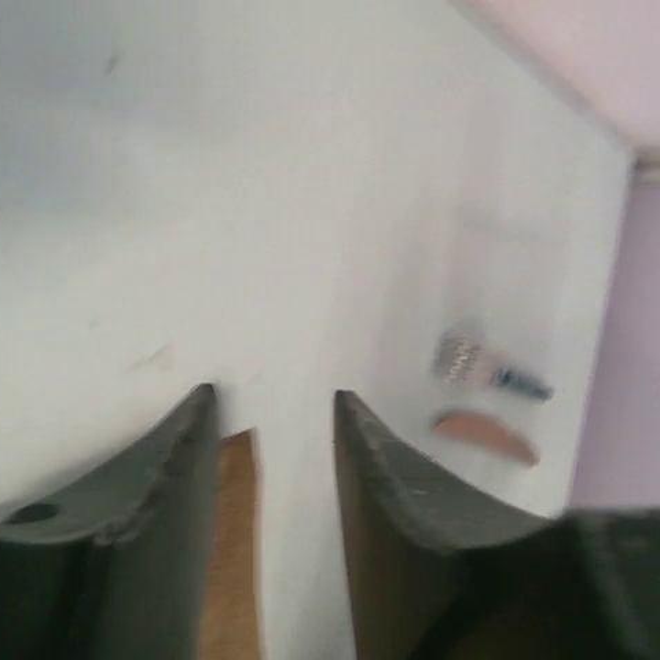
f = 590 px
1. Estimate how far the reddish-brown utensil at pixel 483,435 sits to the left or right of the gripper tips. In centimeters, please. Return JSON. Count right as positive.
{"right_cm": 14.8}
2. In 3D, how far are the fingertips from the silver-headed utensil at pixel 470,360? In centimeters, please. Return JSON.
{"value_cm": 26.8}
